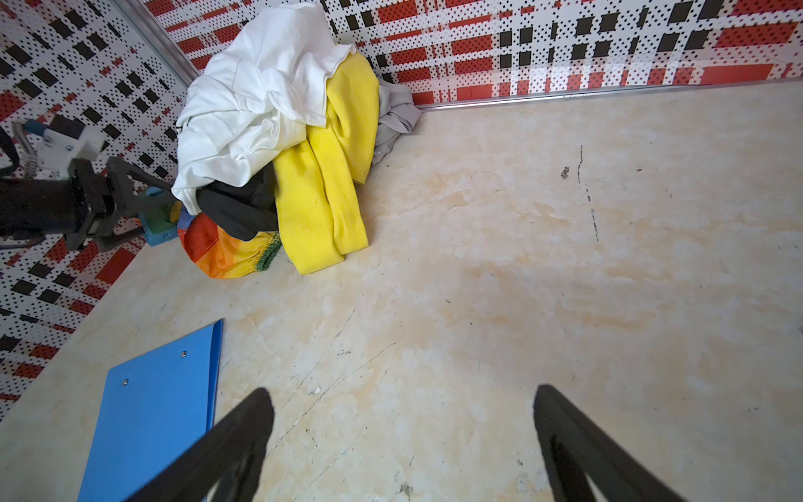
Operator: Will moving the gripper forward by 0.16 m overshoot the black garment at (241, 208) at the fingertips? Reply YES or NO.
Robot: NO
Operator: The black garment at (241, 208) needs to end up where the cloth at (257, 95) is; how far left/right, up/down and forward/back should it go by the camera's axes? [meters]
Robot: right 0.011 m, up 0.145 m and forward 0.020 m
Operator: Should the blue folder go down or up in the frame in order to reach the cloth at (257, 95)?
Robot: up
